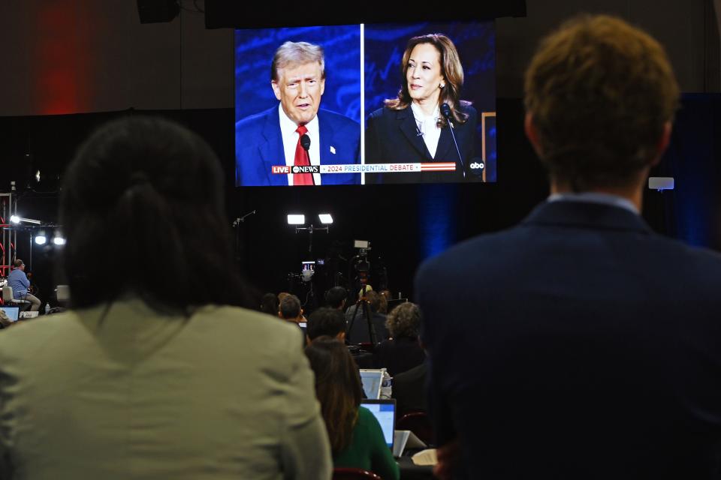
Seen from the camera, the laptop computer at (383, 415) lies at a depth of 491 cm.
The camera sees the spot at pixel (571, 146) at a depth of 353 cm.
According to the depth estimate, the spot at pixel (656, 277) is 349 cm from the camera.
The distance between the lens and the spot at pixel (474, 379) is 352 cm.
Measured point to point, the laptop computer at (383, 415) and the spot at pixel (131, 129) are 187 cm apart.
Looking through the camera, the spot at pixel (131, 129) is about 357 cm away.
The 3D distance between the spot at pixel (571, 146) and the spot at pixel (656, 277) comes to 46 cm.
